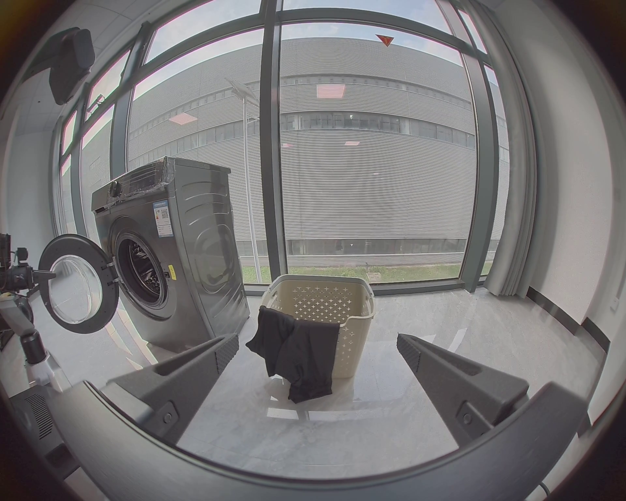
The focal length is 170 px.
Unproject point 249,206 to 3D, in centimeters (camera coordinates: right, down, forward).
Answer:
(-40.6, -27.6, 102.3)

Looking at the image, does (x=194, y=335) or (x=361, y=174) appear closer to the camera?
(x=194, y=335)

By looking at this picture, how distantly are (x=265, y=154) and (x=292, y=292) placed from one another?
71.8 centimetres

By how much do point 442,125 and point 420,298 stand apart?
121.6 centimetres

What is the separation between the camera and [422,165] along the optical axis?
2.957ft

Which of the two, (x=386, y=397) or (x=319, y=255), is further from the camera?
(x=319, y=255)

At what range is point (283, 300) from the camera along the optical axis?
0.732m

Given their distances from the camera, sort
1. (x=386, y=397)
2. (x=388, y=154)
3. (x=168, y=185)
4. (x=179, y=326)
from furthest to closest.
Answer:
(x=388, y=154) → (x=179, y=326) → (x=386, y=397) → (x=168, y=185)

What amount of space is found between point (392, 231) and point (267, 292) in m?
0.866

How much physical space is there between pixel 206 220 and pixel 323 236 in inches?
27.10

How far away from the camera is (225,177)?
2.269ft

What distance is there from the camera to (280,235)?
102.5 centimetres

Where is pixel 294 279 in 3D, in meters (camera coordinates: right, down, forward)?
(-0.081, 0.128, 0.729)

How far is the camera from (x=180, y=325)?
21.41 inches

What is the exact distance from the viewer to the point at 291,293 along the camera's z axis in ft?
2.465

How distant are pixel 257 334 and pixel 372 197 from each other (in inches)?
37.27

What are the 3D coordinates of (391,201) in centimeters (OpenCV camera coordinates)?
(49.0, -30.8, 98.9)

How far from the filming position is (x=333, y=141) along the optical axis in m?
0.885

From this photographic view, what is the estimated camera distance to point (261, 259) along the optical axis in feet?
3.732

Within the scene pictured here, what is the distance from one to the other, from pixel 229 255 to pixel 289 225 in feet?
1.430

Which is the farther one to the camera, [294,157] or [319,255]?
[319,255]

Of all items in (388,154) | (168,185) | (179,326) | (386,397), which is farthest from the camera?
(388,154)

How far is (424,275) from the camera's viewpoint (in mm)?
1154
